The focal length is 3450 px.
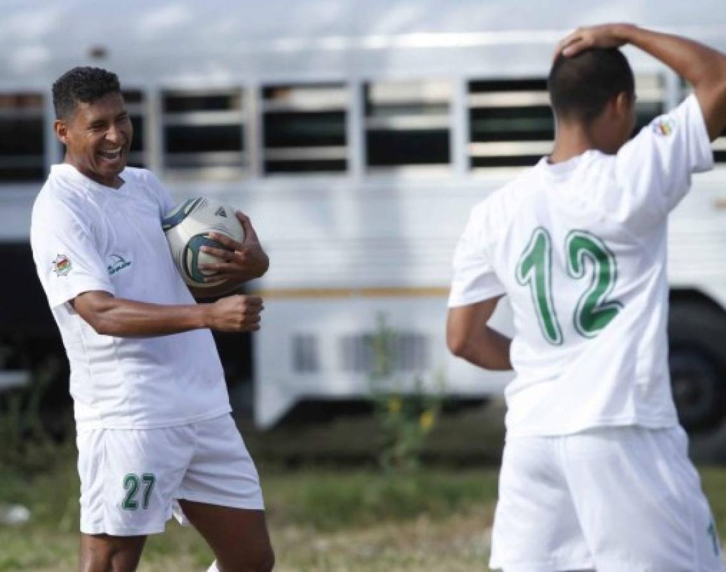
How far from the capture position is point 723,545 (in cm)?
1493

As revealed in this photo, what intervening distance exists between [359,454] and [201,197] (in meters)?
13.3

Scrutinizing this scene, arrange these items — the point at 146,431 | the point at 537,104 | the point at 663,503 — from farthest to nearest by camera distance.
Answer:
the point at 537,104
the point at 146,431
the point at 663,503

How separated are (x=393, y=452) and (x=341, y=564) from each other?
14.8 ft

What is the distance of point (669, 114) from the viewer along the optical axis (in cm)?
757

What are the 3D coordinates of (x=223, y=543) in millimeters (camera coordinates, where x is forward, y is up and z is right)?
(9437, -703, -382)

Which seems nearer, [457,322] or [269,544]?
[457,322]

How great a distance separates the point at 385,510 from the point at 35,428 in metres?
2.05

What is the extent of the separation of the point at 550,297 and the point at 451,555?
705 cm

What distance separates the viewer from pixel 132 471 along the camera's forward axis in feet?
29.7

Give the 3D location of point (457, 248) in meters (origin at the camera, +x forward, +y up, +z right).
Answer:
(8.09, 0.09, 0.22)

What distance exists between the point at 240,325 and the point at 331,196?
13.6 m

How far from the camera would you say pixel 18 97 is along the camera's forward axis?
22.5 metres

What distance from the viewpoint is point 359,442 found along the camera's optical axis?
2403cm

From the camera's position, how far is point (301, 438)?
79.4 feet

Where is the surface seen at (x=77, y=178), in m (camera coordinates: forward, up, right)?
(9.09, 0.28, -0.75)

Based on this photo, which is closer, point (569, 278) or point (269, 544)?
point (569, 278)

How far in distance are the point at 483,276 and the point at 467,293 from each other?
82mm

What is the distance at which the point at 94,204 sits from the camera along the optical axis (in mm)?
9016

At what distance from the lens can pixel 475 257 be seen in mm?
7875

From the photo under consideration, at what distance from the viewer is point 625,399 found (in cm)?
744

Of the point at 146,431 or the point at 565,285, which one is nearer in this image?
the point at 565,285

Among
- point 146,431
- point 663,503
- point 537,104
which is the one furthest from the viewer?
point 537,104
